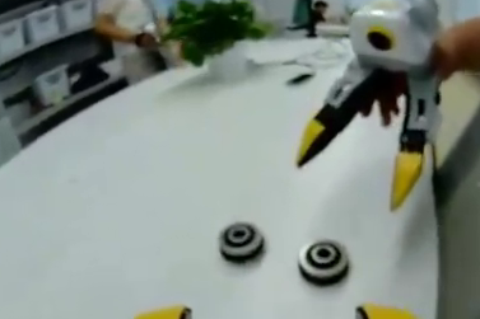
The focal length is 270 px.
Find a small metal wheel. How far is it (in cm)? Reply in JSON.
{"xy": [325, 258], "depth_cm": 21.7}
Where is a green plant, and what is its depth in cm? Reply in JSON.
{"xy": [208, 29], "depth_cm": 73.7}
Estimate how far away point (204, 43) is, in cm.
76.6
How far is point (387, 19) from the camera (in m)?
0.174
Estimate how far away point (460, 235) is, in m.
0.247
